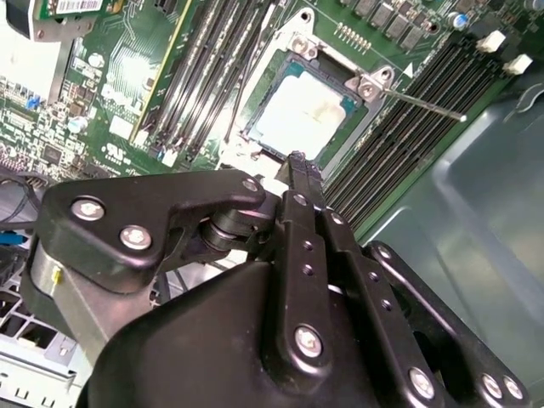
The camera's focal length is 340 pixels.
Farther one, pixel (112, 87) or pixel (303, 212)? Pixel (112, 87).
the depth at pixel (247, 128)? Approximately 21.0 centimeters.
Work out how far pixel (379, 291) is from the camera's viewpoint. Approximately 8.8 centimeters.
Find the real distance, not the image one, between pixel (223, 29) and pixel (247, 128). Approximately 5.7 centimeters.
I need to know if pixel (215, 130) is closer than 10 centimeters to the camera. No.
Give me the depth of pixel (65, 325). Approximately 7.6 centimeters.
